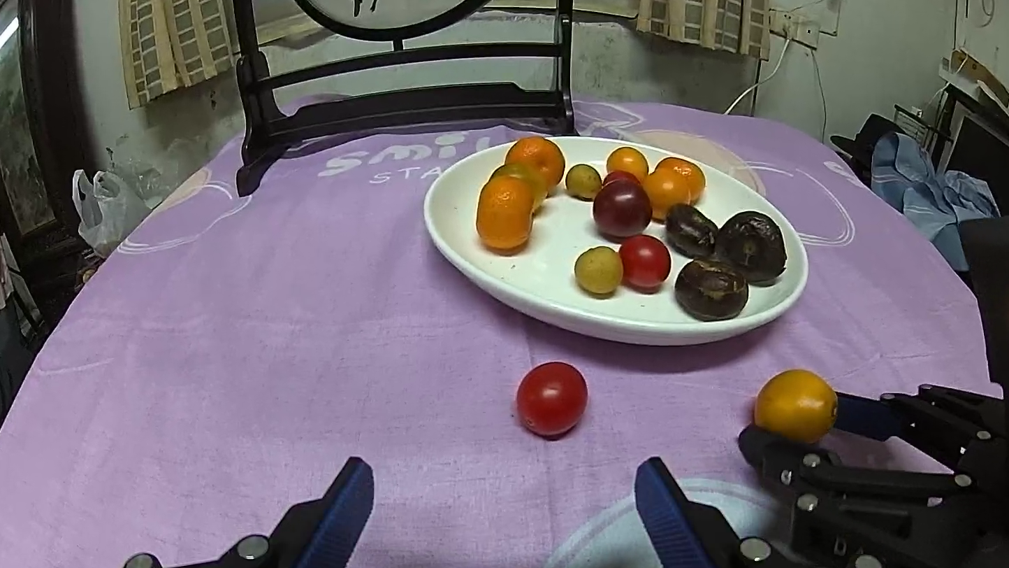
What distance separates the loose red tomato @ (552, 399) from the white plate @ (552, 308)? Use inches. approx. 1.6 inches
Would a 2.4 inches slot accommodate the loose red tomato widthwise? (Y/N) Y
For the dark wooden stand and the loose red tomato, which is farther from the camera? the dark wooden stand
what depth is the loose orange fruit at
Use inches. approx. 6.0 inches
